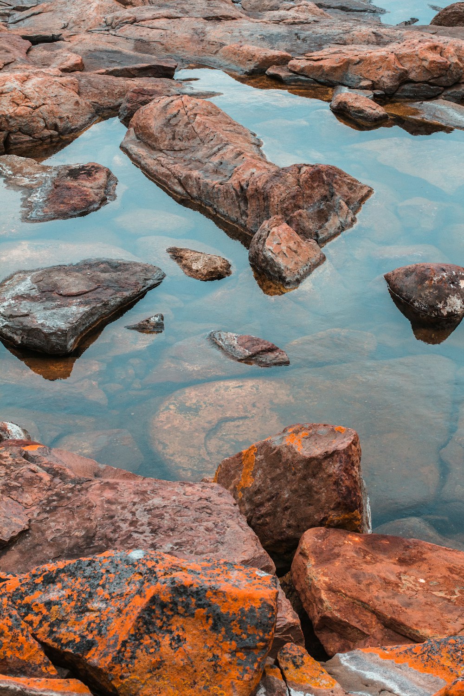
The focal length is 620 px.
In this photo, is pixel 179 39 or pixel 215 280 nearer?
pixel 215 280

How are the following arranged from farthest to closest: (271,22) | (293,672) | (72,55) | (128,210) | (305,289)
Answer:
(271,22)
(72,55)
(128,210)
(305,289)
(293,672)

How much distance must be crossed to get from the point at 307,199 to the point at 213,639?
6216 millimetres

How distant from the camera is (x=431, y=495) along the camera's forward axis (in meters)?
4.48

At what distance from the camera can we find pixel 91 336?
608 centimetres

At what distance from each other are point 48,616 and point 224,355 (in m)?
3.81

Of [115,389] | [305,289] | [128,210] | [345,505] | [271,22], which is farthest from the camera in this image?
[271,22]

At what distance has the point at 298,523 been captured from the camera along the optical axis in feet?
12.3

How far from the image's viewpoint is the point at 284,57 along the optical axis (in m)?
12.5

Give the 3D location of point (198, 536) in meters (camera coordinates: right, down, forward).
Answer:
(-0.16, 0.92, 3.05)

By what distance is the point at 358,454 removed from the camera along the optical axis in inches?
153

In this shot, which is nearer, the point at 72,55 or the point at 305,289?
the point at 305,289

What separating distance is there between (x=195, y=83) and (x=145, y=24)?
3091 millimetres

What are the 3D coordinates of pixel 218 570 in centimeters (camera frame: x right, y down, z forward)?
(-5, 79, 221)

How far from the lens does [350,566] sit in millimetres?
3289

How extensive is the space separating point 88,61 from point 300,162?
581cm

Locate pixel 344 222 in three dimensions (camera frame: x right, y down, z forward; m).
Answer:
(1.38, -1.53, 7.64)

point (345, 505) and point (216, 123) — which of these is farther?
point (216, 123)

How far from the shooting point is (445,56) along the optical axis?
11.0 metres

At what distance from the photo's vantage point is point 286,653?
7.77 feet

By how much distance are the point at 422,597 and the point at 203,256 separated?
15.5ft

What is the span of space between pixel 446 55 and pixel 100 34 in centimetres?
730

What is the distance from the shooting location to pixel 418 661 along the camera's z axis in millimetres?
2385
